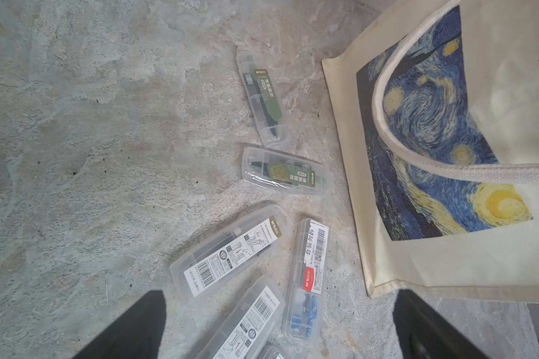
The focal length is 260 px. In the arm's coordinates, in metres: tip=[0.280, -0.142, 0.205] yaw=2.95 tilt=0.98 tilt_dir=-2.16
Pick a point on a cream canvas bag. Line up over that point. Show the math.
Cream canvas bag: pixel (524, 109)
Where the gripper would land: (180, 279)
Gap right in the picture ≈ 0.183 m
Gap up in the picture ≈ 0.110 m
Picture right, in the arm's axes = (cos(yaw), sin(yaw)) = (cos(2.95), sin(2.95)) = (-0.982, 0.190)
Picture up, in the arm's axes = (-sin(yaw), cos(yaw)) = (-0.190, -0.982)
Move = gap right × picture right + gap up × picture up = 0.183 × (-0.982, 0.190) + 0.110 × (-0.190, -0.982) = (-0.201, -0.073) m
Goal = tip + move = (0.280, -0.142) + (-0.201, -0.073) = (0.079, -0.215) m
Distance to move = √((-0.201)² + (-0.073)²) = 0.214 m
Already lined up (within 0.02 m)? 0.214 ≥ 0.02, so no
